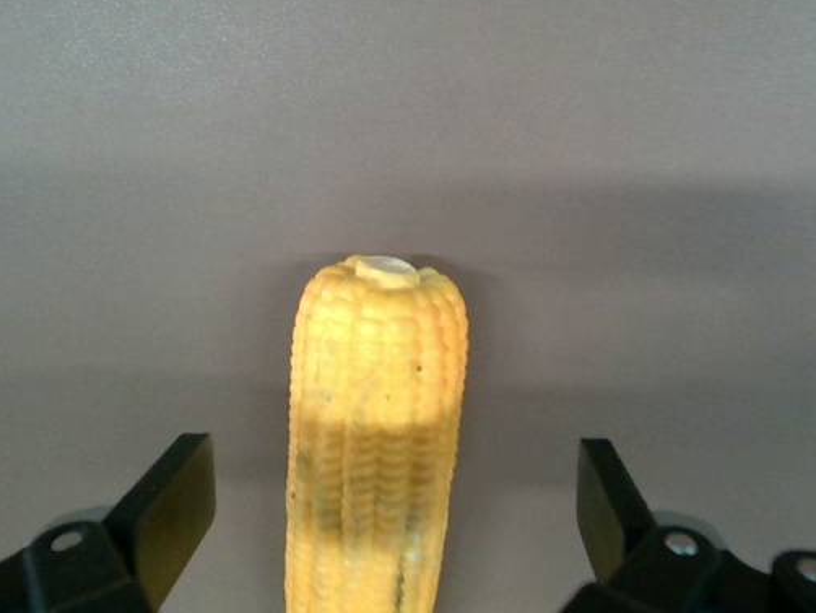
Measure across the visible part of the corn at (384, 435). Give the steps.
True size ≈ 4.6 cm
Endpoints: (290, 432), (457, 439)
Size in the image = sqrt((457 - 290)^2 + (439 - 432)^2) = 167 px
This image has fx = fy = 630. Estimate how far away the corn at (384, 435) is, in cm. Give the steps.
Distance from the camera = focal length * true size / size in the image = 630 * 4.6 / 167 = 17.4 cm
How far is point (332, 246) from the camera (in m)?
0.201
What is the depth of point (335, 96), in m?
0.193
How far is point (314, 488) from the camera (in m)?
0.169
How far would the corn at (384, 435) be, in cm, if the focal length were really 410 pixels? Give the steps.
Distance from the camera = focal length * true size / size in the image = 410 * 4.6 / 167 = 11.3 cm
